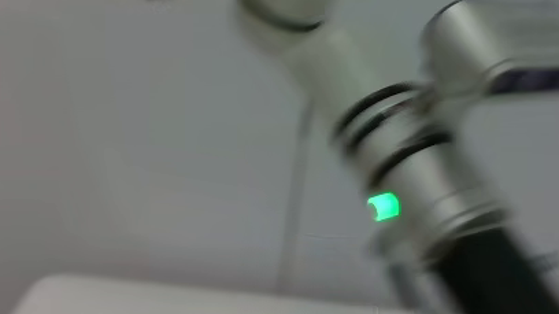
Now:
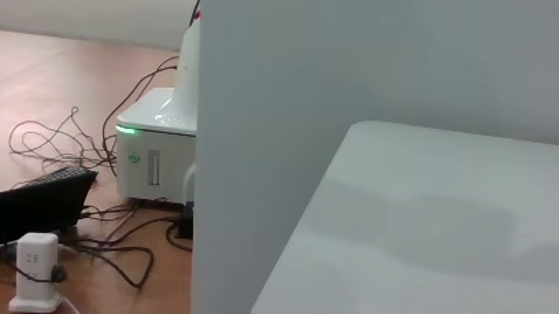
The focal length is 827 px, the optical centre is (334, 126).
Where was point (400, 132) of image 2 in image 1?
[92, 289]
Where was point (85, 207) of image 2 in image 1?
out of view
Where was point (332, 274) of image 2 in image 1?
out of view
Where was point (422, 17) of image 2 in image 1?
[119, 169]
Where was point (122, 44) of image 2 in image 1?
out of view
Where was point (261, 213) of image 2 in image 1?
out of view
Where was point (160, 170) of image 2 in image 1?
out of view
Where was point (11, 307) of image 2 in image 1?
out of view
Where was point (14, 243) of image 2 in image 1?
out of view
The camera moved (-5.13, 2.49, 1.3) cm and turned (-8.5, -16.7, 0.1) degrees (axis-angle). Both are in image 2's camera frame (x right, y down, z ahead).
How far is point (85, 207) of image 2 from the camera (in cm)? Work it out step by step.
In image 1: out of view, so can't triangulate
Depth: about 194.0 cm
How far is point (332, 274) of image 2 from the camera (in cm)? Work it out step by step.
In image 1: out of view, so can't triangulate
Depth: about 51.1 cm
